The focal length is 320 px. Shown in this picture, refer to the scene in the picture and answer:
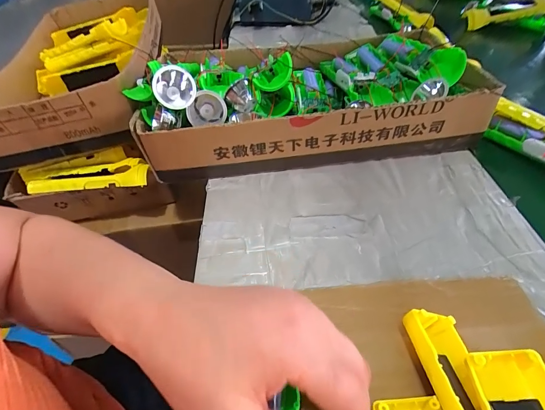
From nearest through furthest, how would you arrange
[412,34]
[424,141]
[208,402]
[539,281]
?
[208,402]
[539,281]
[424,141]
[412,34]

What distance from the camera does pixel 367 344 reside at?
24.9 centimetres

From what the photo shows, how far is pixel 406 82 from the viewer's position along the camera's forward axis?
42.4 cm

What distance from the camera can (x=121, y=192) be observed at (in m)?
0.453

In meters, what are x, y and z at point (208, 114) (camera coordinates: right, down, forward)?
(-0.076, -0.107, 0.379)

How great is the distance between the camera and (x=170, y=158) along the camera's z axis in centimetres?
36.9

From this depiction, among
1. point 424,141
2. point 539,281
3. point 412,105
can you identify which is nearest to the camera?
point 539,281

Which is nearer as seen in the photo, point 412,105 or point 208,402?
point 208,402

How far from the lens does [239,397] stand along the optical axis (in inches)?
5.67

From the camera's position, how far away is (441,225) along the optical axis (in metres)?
0.335

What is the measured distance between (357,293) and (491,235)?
158 mm

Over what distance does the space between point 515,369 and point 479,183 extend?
22.7cm

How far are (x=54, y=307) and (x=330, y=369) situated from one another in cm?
20.1

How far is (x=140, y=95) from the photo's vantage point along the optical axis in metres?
0.387

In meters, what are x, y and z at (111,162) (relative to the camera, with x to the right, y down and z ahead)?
(-0.230, -0.061, 0.457)

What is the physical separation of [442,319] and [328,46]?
0.432 meters

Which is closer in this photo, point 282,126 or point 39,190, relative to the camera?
point 282,126

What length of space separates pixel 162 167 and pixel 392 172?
0.280 metres

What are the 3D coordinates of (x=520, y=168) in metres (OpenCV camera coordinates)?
(0.327, -0.049, 0.422)

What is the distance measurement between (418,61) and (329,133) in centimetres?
18.0

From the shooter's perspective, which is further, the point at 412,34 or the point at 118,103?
the point at 412,34

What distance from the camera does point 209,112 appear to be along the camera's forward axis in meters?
0.376

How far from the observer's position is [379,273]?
0.977 feet
